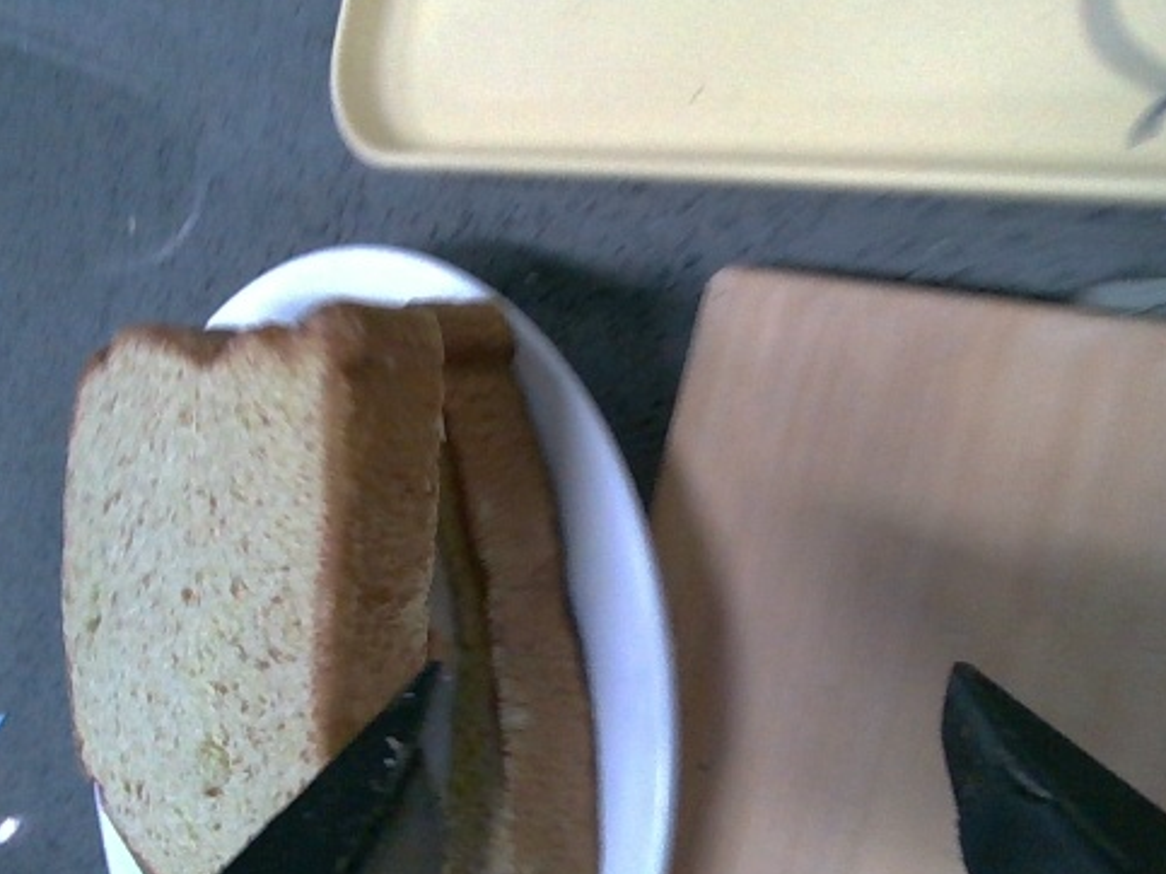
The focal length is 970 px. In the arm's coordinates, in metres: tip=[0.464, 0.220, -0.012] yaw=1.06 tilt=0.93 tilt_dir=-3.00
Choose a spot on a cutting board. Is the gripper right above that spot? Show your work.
Cutting board: pixel (1109, 510)
Spot straight below the gripper: (875, 676)
Error right in the picture: about 0.033 m
Error up in the picture: about 0.022 m
Picture right, in the arm's axes = (cos(yaw), sin(yaw)) = (cos(1.06), sin(1.06)) = (0.489, 0.872)
Picture up, in the arm's axes = (-sin(yaw), cos(yaw)) = (-0.872, 0.489)
Move = error right * picture right + error up * picture up = 0.033 * (0.489, 0.872) + 0.022 * (-0.872, 0.489) = (-0.003, 0.040) m
Target = tip + move = (0.464, 0.220) + (-0.003, 0.040) = (0.461, 0.260) m
Distance to move = sqrt((-0.003)^2 + 0.040^2) = 0.040 m
Lined up (within 0.02 m)? 0.040 >= 0.02, so no
